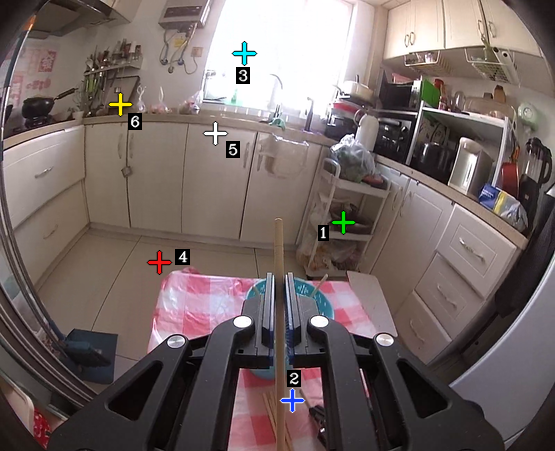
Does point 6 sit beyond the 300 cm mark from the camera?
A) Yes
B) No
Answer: B
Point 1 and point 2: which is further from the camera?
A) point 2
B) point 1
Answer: B
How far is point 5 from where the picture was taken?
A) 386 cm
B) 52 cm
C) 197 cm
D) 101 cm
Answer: D
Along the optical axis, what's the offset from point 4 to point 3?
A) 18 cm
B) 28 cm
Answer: A
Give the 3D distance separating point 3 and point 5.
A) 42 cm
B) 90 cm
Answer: B
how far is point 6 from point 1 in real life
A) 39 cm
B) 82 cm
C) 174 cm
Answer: C
